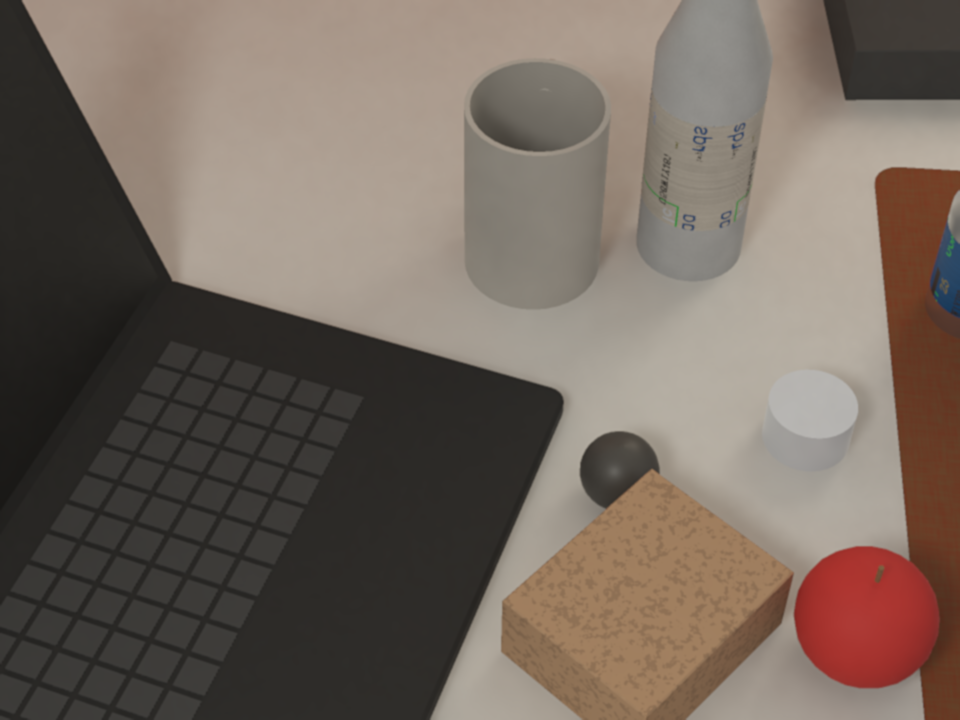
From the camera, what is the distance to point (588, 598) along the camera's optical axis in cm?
79.3

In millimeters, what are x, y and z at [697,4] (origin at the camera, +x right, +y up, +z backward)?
(107, 175, -863)

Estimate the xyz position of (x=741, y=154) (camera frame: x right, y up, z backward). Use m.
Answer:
(0.137, 0.107, -0.918)

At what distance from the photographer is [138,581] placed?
2.749ft

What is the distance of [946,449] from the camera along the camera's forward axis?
906 millimetres

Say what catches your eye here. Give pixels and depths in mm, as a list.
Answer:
- ball (615, 465): 853 mm
- laptop (220, 468): 881 mm

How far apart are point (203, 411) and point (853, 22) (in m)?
0.47

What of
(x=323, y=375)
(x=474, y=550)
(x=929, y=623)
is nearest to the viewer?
(x=929, y=623)

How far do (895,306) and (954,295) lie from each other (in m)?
0.04

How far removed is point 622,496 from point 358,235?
0.26m

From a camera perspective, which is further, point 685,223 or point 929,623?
point 685,223

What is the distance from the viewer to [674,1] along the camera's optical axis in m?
1.15

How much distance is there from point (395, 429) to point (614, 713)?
0.20 metres

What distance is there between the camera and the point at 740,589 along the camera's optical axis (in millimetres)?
797

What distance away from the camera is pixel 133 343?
93.6 centimetres

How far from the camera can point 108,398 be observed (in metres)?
0.91

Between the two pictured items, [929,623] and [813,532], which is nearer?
[929,623]

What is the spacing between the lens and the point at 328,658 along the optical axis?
0.81 metres
